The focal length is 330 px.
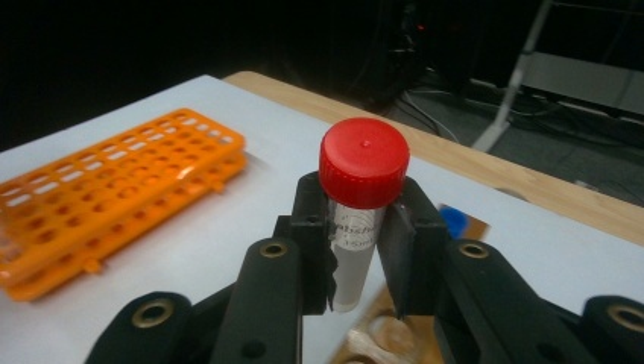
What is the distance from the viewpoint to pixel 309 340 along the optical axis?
0.248 metres

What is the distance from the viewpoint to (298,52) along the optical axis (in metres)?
1.584

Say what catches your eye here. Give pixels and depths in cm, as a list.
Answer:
- red cap [363, 163]: 6.6 cm
- orange rack [114, 197]: 29.6 cm

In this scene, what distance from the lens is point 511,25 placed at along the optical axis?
1.731m

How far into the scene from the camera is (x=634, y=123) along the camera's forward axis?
168.2 cm

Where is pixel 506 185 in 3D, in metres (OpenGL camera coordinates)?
(0.233, -0.005, -0.414)

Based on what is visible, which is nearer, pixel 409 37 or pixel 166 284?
pixel 166 284

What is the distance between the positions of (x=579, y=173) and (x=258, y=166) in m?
1.531

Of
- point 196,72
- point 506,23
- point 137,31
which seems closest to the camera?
point 137,31

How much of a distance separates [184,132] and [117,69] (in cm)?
91.3

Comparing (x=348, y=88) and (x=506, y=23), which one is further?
(x=506, y=23)

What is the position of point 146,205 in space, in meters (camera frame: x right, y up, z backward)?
(-0.161, -0.022, -0.303)

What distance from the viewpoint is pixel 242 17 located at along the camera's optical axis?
146.3cm

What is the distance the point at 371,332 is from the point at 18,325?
0.910ft

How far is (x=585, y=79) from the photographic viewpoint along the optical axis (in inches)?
53.00

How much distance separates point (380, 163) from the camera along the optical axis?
66 mm

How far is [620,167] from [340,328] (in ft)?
5.732

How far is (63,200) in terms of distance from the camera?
29.2cm
